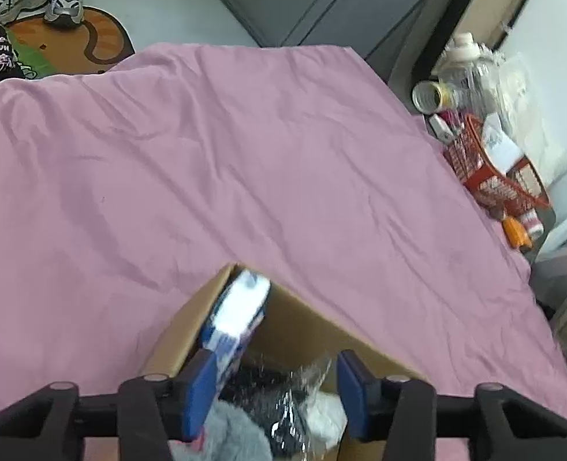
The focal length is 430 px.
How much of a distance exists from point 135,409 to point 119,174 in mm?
272

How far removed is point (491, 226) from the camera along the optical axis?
581 millimetres

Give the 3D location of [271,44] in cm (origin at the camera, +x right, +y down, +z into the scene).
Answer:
(-3.9, -63.0, 136.5)

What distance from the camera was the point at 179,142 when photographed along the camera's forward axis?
1.195 feet

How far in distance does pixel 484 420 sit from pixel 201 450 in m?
0.164

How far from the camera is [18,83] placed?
12.05 inches

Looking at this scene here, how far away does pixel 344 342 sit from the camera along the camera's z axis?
0.253 m

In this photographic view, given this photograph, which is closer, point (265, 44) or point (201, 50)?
point (201, 50)

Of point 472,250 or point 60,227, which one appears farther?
point 472,250

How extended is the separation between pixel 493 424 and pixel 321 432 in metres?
0.213

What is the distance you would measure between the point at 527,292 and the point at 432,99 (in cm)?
39.0

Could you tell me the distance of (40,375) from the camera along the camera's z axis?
0.225m

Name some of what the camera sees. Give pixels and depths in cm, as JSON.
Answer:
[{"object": "blue tissue pack", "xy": [240, 313], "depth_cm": 21.5}, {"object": "pink cover", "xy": [81, 194], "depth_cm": 29.7}, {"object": "red basket", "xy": [494, 171], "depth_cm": 57.0}, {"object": "open cardboard box", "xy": [312, 328], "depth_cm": 25.4}]

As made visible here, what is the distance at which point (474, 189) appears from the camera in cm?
61.5

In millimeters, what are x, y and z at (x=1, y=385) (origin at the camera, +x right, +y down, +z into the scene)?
(-172, 92, 209)

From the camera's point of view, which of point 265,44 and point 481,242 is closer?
point 481,242

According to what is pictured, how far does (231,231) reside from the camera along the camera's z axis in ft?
1.151

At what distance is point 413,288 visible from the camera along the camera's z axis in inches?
16.91
